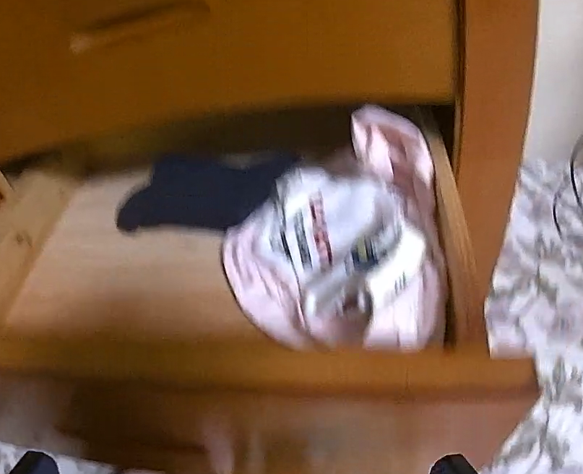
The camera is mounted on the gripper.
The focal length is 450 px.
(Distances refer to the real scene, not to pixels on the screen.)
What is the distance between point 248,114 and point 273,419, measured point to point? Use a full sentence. A string stretched from point 248,114 to point 273,419 would measure 312 mm.
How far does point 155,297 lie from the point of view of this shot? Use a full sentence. In this image, the depth of point 155,297 is roughly 314 mm.
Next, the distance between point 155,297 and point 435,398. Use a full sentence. Going straight from point 155,297 to point 435,398 covers 232 mm.
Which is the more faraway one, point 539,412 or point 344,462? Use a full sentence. Between point 539,412 and point 344,462, the greater distance from the camera belongs to point 539,412.
